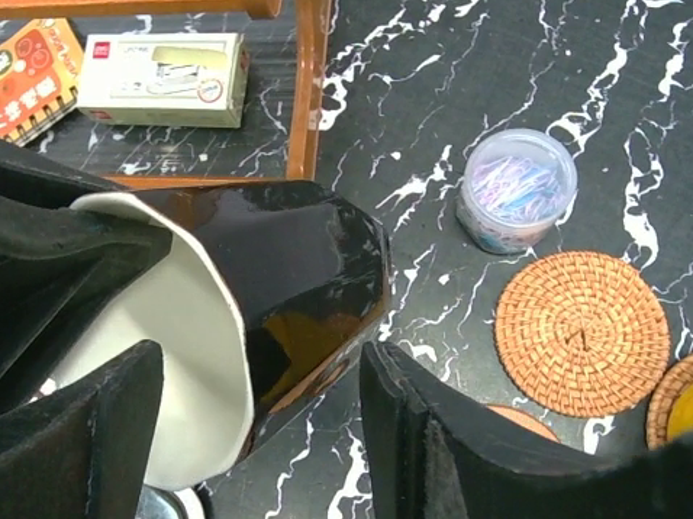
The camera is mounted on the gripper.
Edge to edge, how wide is the woven coaster at (582,325)? Answer in a sentence.
The woven coaster at (582,325) has a width of 0.096 meters.
